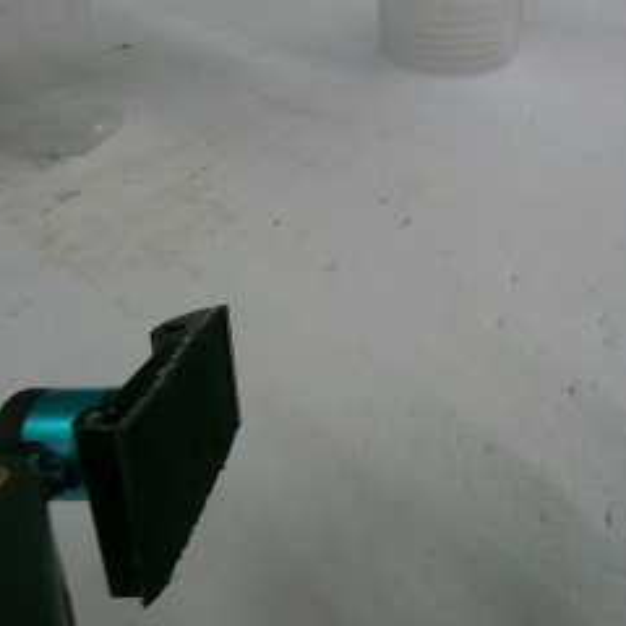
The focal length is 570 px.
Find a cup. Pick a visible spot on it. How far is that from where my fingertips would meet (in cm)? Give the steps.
Where the fingertips would meet: pixel (427, 356), depth: about 11.2 cm
Cup: pixel (449, 37), depth: about 25.4 cm
Forward = object depth - fingertip depth = 25.4 - 11.2 = 14.2 cm
Right of the fingertips: about 2.2 cm
Down from the fingertips: about -13.3 cm
Distance = sqrt(forward^2 + right^2 + down^2) = sqrt(14.2^2 + 2.2^2 + (-13.3)^2) = 19.6 cm
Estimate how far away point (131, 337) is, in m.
0.160
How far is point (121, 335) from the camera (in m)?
0.161
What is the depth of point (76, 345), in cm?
15.9
